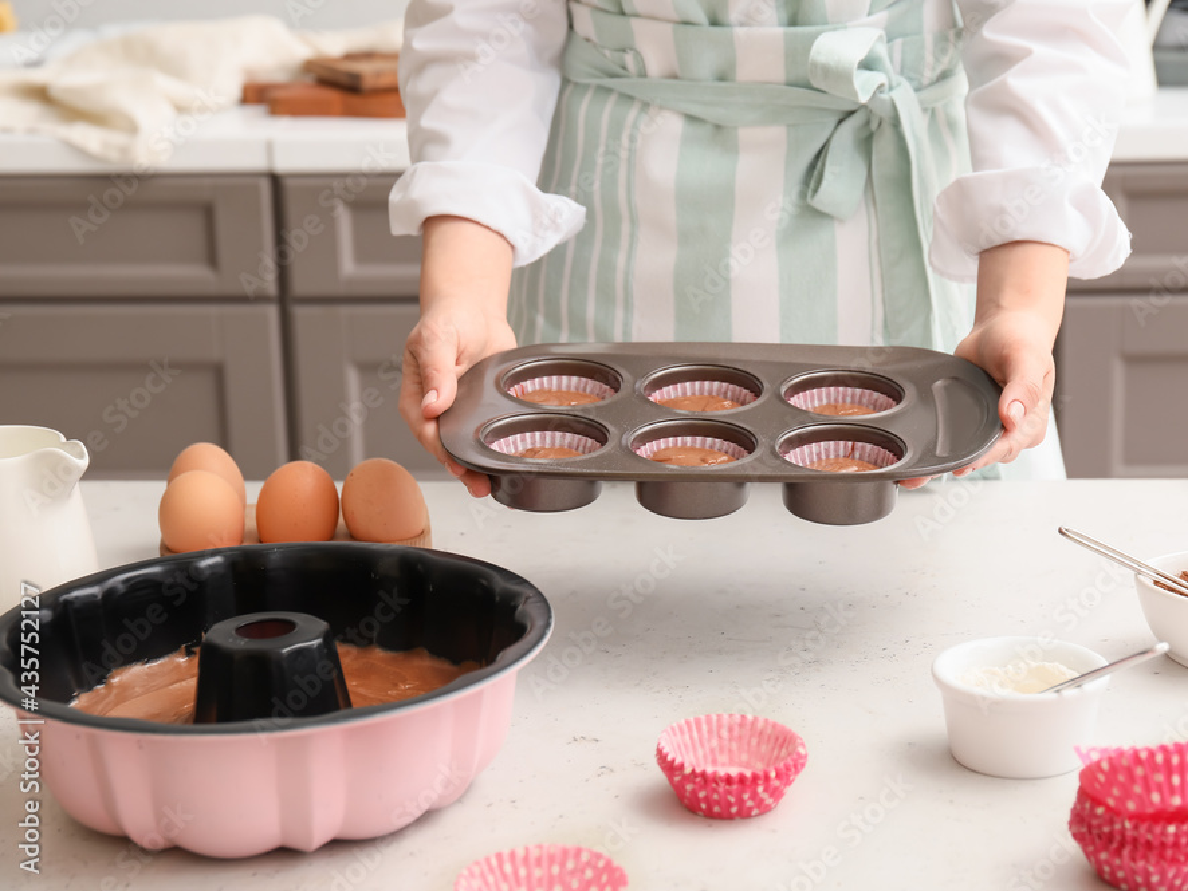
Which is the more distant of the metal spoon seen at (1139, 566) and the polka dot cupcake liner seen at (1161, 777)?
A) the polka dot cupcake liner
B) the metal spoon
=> B) the metal spoon
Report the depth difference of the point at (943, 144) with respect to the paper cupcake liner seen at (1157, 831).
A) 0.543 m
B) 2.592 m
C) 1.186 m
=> A) 0.543 m
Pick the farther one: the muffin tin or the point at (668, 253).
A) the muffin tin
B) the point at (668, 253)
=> B) the point at (668, 253)
